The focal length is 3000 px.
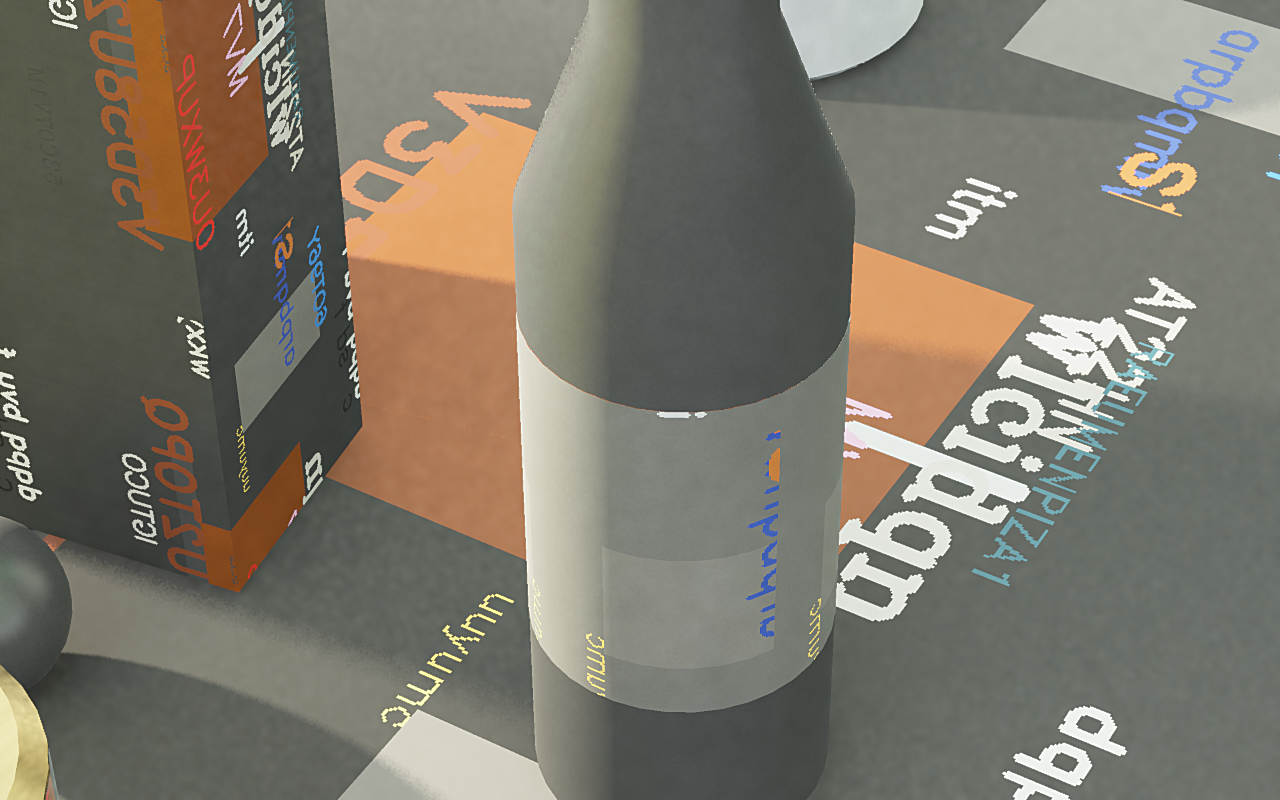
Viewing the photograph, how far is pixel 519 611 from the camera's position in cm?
64.2

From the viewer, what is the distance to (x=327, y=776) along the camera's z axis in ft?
1.992

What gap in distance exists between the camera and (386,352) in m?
0.708

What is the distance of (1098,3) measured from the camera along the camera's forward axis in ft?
2.685

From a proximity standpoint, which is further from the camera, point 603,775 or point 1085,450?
point 1085,450

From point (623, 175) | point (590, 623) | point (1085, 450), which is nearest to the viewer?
point (623, 175)

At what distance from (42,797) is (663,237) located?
0.443ft

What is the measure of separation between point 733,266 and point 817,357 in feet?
0.103

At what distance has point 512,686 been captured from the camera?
626mm

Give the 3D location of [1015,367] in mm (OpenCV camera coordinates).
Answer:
(88, -8, 703)

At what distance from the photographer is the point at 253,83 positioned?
59.1 cm

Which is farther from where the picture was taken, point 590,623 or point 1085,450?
point 1085,450

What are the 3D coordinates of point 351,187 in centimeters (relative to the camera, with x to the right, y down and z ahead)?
(-7.3, -5.4, 75.7)

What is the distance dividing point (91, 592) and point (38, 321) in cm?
6.6

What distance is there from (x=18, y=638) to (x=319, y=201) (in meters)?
0.111

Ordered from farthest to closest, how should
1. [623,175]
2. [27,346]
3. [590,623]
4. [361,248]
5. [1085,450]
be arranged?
1. [361,248]
2. [1085,450]
3. [27,346]
4. [590,623]
5. [623,175]

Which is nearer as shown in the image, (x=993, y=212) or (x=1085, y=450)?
(x=1085, y=450)

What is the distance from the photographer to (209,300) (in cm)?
59.7

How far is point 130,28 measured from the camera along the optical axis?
21.84 inches

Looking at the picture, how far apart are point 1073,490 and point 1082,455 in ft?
0.040

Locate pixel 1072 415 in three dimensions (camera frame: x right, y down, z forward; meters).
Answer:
(0.099, 0.004, 0.689)

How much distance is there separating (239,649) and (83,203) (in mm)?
105

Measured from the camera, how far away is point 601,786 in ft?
1.922
